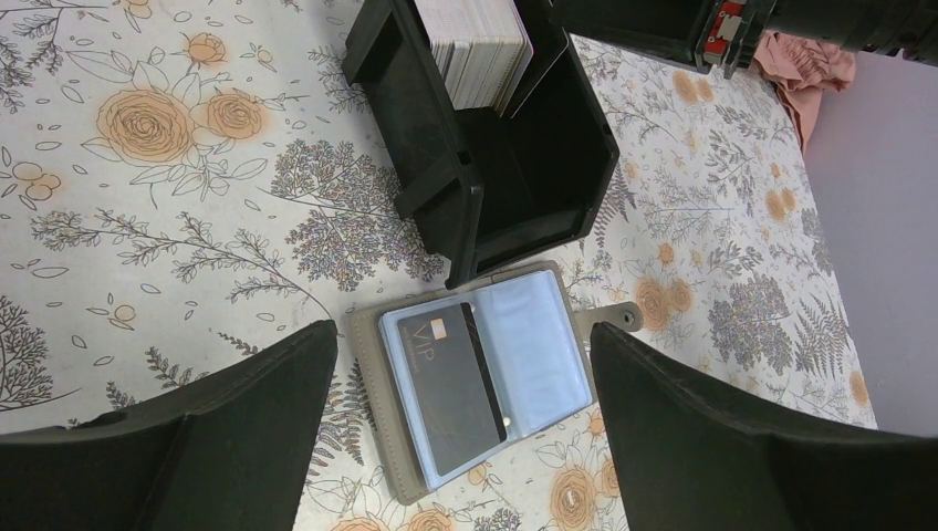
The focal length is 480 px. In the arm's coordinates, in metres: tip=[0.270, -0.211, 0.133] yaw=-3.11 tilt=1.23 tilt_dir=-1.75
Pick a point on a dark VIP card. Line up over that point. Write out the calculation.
Dark VIP card: at (447, 365)
Going straight down, the gripper lands at: (343, 366)
Error right in the picture ≈ 0.054 m
Error up in the picture ≈ 0.002 m
Picture right, in the arm's axes = (cos(yaw), sin(yaw)) = (cos(-3.11), sin(-3.11)) = (-1.000, -0.032)
Picture up, in the arm's axes = (-sin(yaw), cos(yaw)) = (0.032, -1.000)
Move = error right · picture right + error up · picture up = 0.054 · (-1.000, -0.032) + 0.002 · (0.032, -1.000) = (-0.054, -0.004) m
Goal = tip + move = (0.270, -0.211) + (-0.054, -0.004) = (0.216, -0.215) m
Distance to move = √((-0.054)² + (-0.004)²) = 0.054 m
Lined up already (within 0.02 m)? 0.054 ≥ 0.02, so no
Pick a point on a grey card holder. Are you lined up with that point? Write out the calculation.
Grey card holder: at (395, 443)
Going straight down, the gripper lands at: (343, 366)
Error right in the picture ≈ 0.027 m
Error up in the picture ≈ -0.039 m
Picture right, in the arm's axes = (cos(yaw), sin(yaw)) = (cos(-3.11), sin(-3.11)) = (-1.000, -0.032)
Picture up, in the arm's axes = (-sin(yaw), cos(yaw)) = (0.032, -1.000)
Move = error right · picture right + error up · picture up = 0.027 · (-1.000, -0.032) + (-0.039) · (0.032, -1.000) = (-0.028, 0.038) m
Goal = tip + move = (0.270, -0.211) + (-0.028, 0.038) = (0.242, -0.173) m
Distance to move = √((-0.028)² + 0.038²) = 0.047 m
Lined up (within 0.02 m)? 0.047 ≥ 0.02, so no
